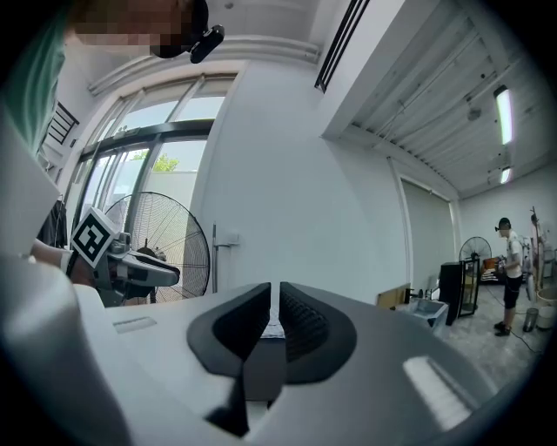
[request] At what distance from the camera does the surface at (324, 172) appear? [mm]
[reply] 1222 mm
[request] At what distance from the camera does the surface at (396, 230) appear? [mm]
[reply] 1251 mm
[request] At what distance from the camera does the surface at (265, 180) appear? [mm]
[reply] 1093 mm
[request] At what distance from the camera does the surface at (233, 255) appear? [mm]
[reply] 910 mm
